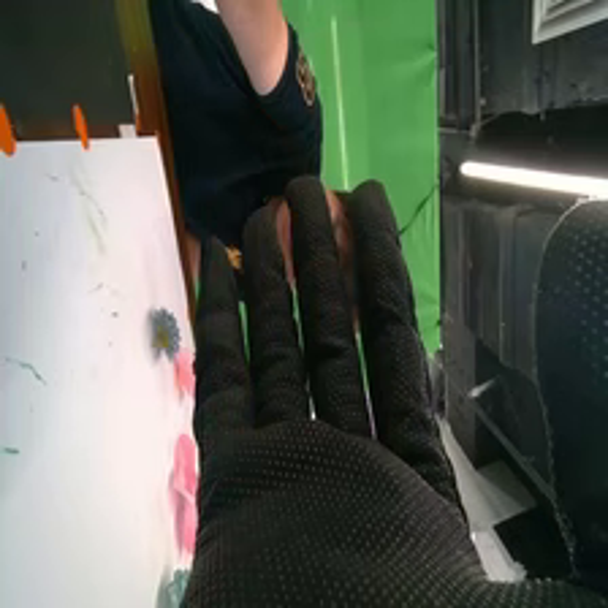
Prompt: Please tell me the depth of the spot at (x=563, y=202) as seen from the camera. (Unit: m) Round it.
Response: 1.87 m

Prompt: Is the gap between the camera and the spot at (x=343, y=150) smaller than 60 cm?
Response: no

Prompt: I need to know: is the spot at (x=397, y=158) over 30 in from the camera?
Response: yes

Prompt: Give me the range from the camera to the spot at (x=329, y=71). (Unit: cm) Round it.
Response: 138 cm

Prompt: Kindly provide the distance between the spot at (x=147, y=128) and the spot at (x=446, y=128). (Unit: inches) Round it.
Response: 114 in

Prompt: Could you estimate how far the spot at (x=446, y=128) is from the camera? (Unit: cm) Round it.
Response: 277 cm

